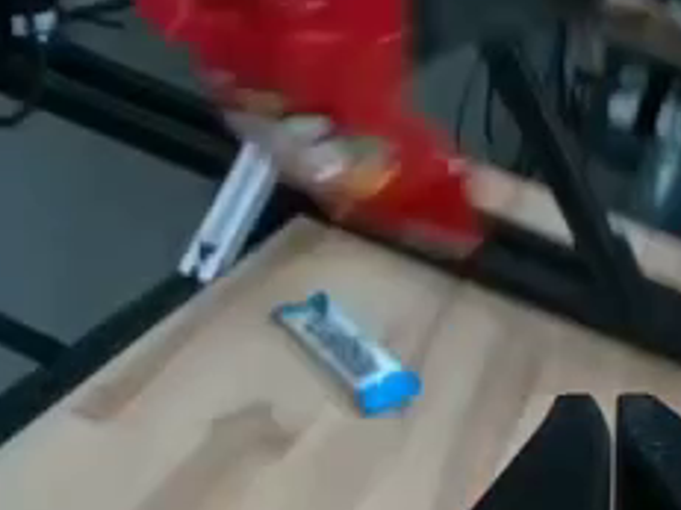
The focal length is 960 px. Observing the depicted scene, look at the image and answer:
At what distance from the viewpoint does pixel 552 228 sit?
26.37 inches

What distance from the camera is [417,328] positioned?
553mm

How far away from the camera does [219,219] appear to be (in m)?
0.57

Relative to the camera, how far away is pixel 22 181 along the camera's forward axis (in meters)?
2.36

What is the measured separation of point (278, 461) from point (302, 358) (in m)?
0.08

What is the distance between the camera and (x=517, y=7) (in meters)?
0.21

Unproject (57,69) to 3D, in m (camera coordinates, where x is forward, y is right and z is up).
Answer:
(0.726, -0.191, 0.129)

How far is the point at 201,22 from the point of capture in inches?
6.30

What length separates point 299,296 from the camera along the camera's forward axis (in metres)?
0.56

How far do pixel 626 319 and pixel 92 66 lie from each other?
1.368 ft

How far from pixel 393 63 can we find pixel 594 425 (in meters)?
0.10

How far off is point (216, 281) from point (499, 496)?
1.604ft

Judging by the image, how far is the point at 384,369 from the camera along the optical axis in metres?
0.49

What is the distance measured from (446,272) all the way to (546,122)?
0.379 ft

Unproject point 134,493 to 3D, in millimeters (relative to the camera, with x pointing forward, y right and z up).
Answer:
(410, -81, -97)

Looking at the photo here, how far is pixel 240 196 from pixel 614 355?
0.24 m

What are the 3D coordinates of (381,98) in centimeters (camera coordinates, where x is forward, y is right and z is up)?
(17.5, 0.8, 2.8)

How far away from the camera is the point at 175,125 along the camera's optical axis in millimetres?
680
